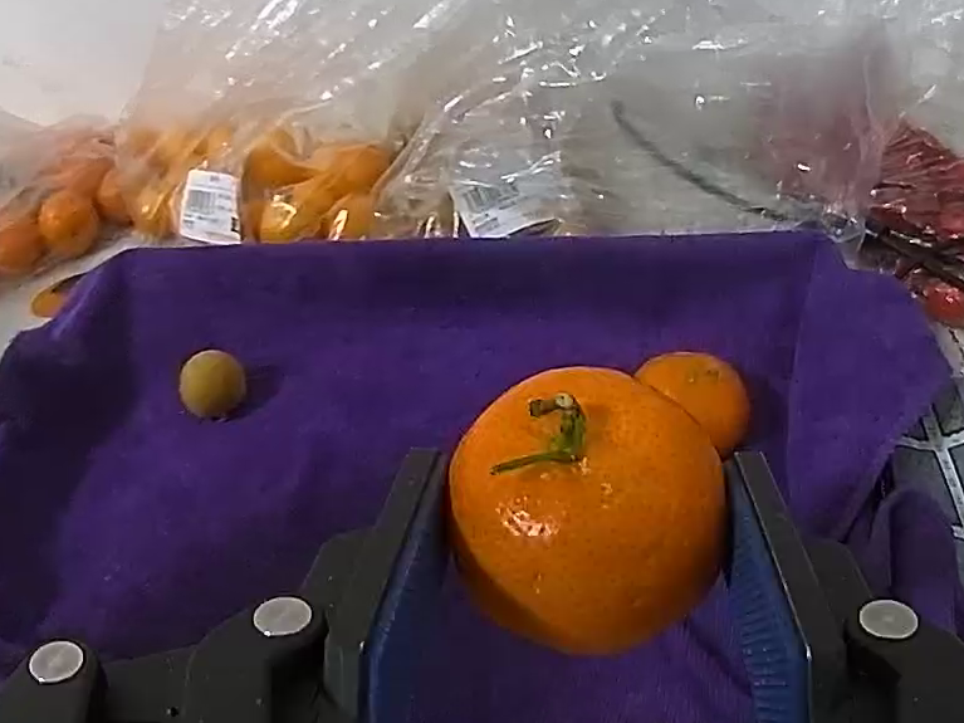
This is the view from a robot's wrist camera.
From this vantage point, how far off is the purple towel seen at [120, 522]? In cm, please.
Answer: 24.7
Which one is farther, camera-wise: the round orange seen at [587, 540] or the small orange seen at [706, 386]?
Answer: small orange
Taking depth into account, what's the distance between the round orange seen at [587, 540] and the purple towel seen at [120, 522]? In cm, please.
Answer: 24.0
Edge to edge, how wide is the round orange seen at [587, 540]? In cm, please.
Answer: 3.9
